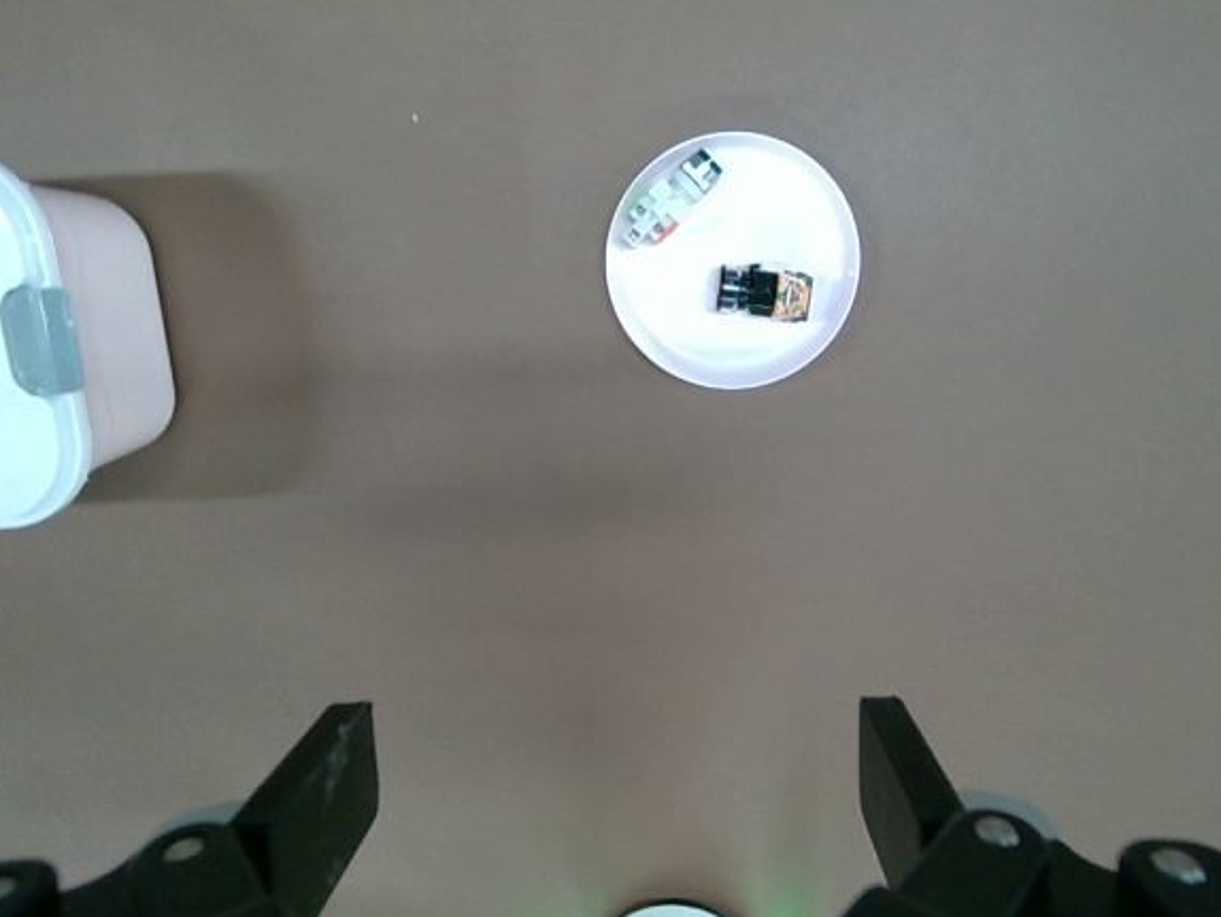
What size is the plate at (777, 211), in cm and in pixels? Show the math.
Actual span ≈ 18.4 cm
Edges: (732, 132), (732, 388)
Span in pixels = 388 − 132 = 256 px
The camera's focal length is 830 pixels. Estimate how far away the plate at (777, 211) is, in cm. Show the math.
Depth = focal length × actual span ÷ span in pixels = 830 × 18.4 ÷ 256 = 59.7 cm
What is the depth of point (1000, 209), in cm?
59.4
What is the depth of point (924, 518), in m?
0.64
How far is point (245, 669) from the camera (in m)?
0.71
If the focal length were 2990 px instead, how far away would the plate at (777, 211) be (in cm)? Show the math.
Depth = focal length × actual span ÷ span in pixels = 2990 × 18.4 ÷ 256 = 214.9 cm
